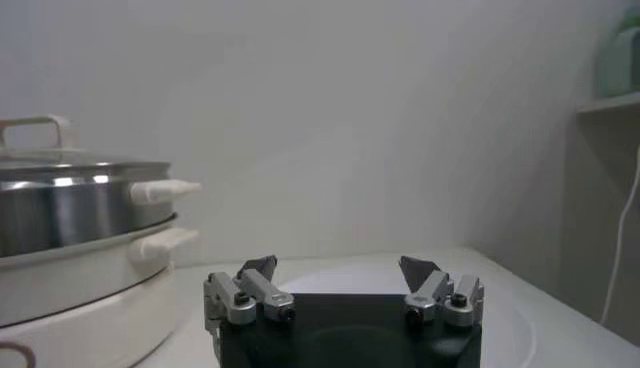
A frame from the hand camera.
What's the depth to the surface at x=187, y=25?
673mm
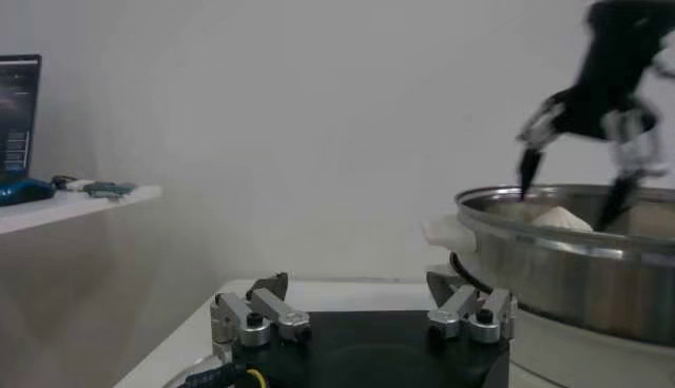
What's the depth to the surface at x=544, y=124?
347mm
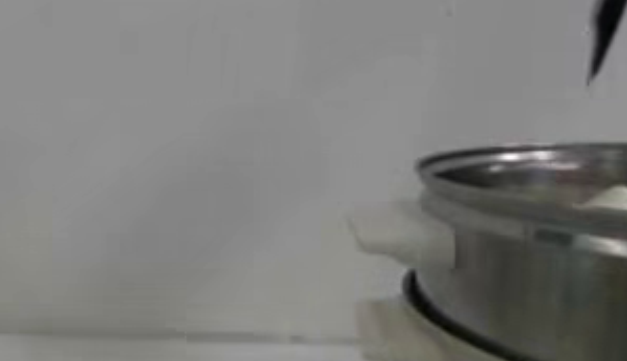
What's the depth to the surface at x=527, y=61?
692mm
